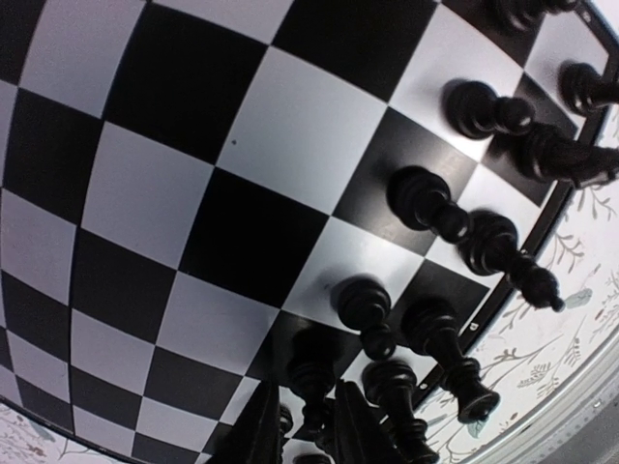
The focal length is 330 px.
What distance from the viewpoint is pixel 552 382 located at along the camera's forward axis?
0.159m

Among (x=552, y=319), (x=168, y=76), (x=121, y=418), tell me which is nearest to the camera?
(x=168, y=76)

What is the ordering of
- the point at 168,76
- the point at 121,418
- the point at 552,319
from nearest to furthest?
the point at 168,76, the point at 121,418, the point at 552,319

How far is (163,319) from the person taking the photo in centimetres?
9.3

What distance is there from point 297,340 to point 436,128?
7.4cm

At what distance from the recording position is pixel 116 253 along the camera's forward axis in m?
0.083

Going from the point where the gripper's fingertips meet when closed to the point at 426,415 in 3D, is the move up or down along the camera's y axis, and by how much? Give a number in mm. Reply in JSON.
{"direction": "down", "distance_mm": 49}

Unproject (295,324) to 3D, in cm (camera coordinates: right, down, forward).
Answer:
(-0.3, 2.9, 9.7)

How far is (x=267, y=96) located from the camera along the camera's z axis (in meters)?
0.072

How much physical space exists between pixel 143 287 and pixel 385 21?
9.7 centimetres

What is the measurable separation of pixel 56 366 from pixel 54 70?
0.361 ft

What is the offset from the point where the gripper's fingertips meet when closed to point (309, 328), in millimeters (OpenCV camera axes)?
(0, -21, 4)

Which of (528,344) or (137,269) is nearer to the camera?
(137,269)

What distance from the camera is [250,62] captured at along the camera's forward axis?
0.069 metres

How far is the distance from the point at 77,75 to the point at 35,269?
0.063 meters

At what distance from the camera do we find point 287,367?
0.103 meters

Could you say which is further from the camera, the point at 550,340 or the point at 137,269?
the point at 550,340

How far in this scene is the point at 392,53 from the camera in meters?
0.070

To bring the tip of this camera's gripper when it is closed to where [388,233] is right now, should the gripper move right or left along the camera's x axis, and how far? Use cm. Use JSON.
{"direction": "right", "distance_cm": 2.2}

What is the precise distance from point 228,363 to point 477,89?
0.110m

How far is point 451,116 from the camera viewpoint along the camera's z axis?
3.01 inches

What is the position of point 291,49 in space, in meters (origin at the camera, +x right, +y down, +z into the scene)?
(-0.004, -0.041, 0.068)

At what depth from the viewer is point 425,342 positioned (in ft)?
0.306

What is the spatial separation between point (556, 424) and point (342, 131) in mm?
299

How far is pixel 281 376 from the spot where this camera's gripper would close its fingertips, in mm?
14

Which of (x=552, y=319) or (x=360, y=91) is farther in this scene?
(x=552, y=319)

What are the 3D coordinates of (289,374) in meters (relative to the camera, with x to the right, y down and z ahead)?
(-0.006, 0.050, 0.104)
